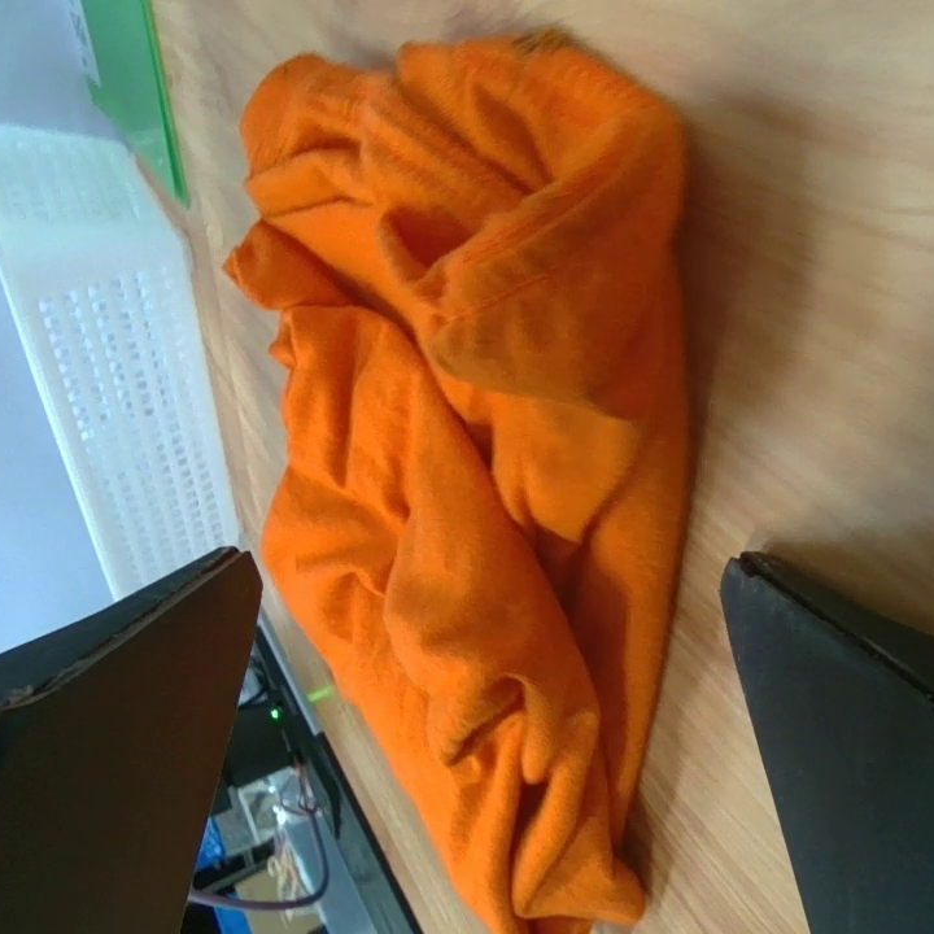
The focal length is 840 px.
Along the gripper's pointing direction, the orange cloth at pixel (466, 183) lies ahead of the fingertips by 6cm.
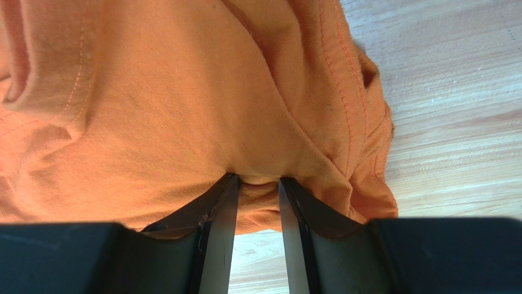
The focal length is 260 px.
Along the gripper's pointing direction, the orange cloth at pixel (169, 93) lies ahead of the fingertips by 1cm.
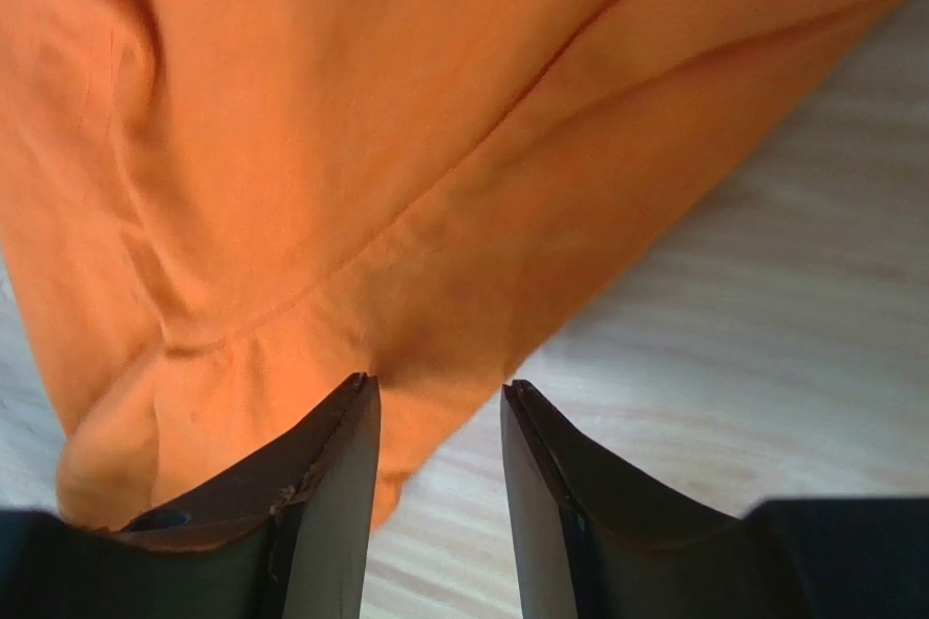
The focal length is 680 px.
Along the gripper's pointing direction, the orange cloth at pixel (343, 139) lies ahead of the fingertips by 3cm.
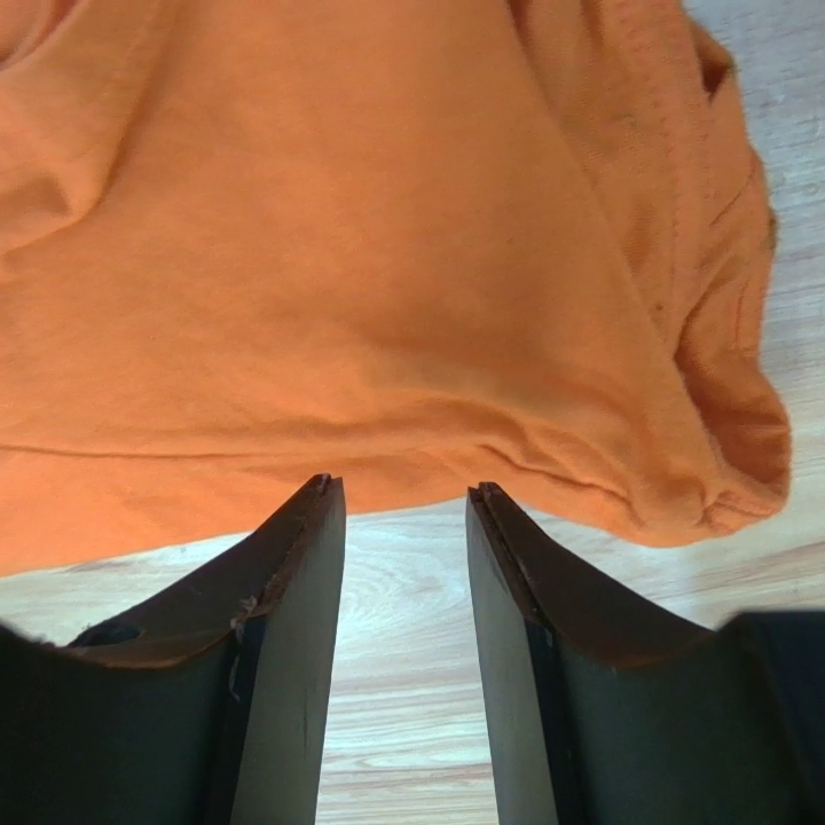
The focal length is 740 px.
Along the gripper's pointing direction, the orange cloth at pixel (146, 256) lies ahead of the fingertips by 6cm.
